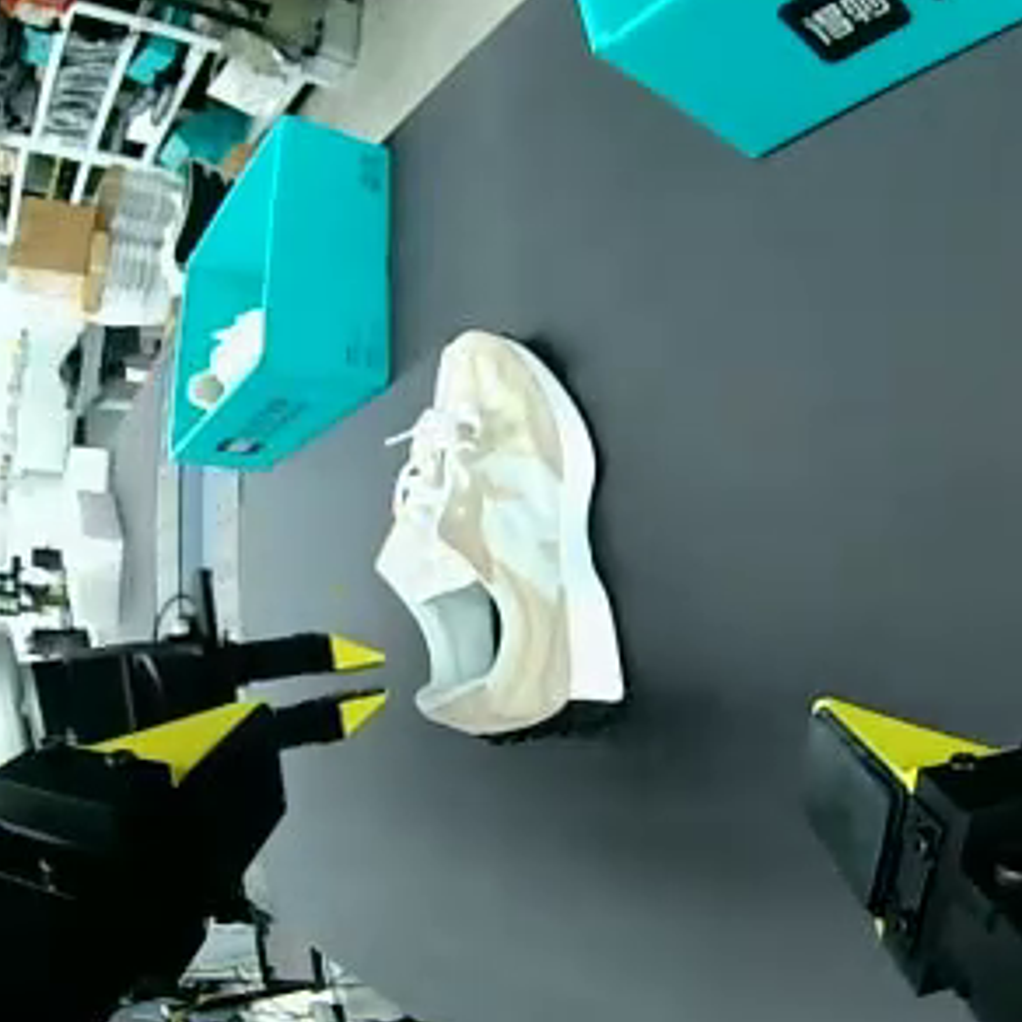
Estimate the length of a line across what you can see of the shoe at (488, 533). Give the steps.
True size ~ 12.9 cm
Edges: (384, 547), (585, 521)
Size in the image = sqrt((585 - 384)**2 + (547 - 521)**2) = 203 px
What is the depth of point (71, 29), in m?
2.509
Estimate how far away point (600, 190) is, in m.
0.518
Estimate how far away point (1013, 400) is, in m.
0.291
